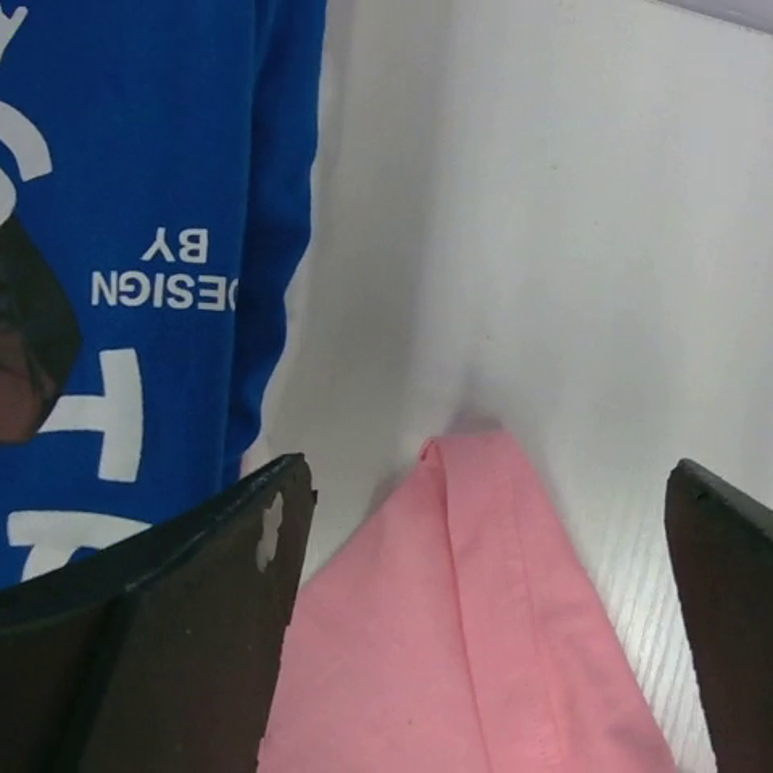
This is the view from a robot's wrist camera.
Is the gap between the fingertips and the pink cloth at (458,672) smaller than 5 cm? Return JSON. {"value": false}
